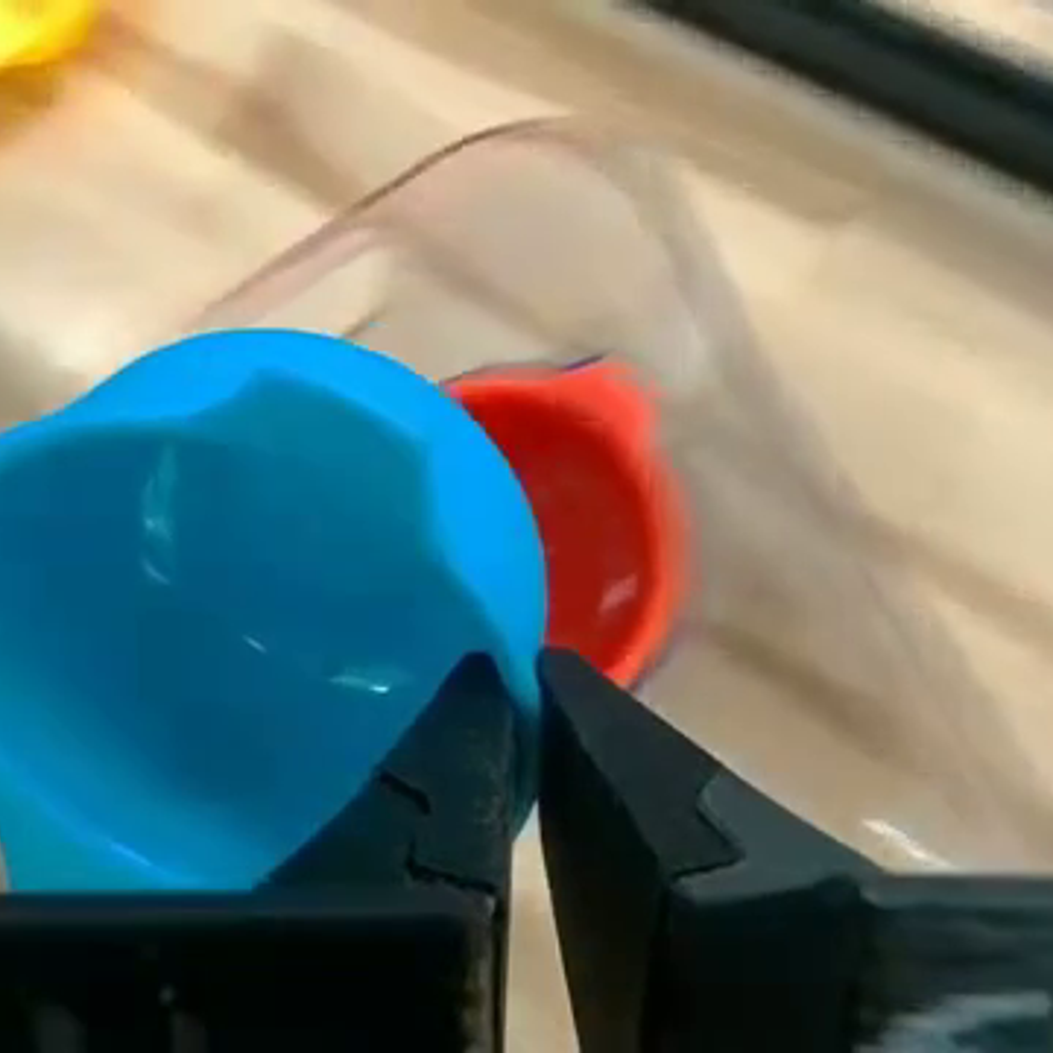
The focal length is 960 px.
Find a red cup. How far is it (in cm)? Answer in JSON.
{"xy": [568, 419], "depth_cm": 20.5}
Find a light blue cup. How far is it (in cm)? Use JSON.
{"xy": [203, 571], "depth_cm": 12.5}
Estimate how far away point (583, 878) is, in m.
0.077
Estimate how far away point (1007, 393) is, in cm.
24.0
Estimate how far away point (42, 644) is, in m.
0.118
